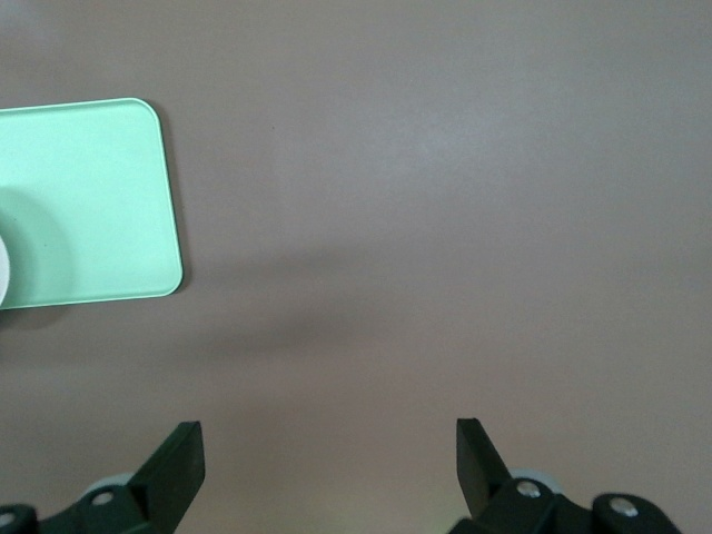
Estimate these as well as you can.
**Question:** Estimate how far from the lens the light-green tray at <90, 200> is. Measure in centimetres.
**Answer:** 58.4 centimeters

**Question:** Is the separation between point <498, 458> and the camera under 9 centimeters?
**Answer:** No

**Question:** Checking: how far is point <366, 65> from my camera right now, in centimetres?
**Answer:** 54.9 centimeters

